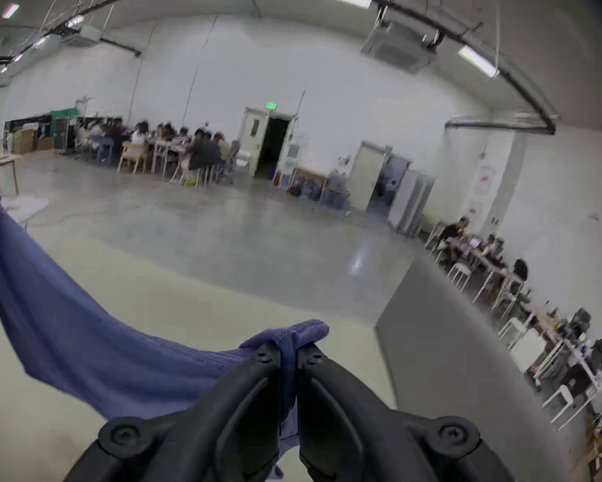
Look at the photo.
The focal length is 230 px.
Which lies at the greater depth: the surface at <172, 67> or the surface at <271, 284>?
the surface at <172, 67>
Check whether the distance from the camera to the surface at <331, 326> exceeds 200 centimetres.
no
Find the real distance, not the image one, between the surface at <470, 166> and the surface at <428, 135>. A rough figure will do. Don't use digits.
two hundred one centimetres
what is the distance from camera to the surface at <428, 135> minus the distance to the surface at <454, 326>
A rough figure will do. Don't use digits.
five hundred forty-four centimetres
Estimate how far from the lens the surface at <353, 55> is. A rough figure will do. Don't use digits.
five hundred twenty-two centimetres
